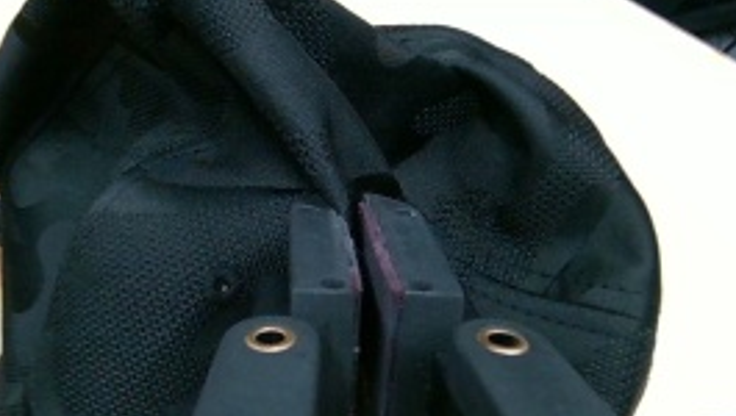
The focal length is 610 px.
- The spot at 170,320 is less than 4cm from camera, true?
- No.
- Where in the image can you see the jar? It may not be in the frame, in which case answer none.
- none
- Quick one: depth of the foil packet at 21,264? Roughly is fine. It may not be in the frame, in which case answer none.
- none
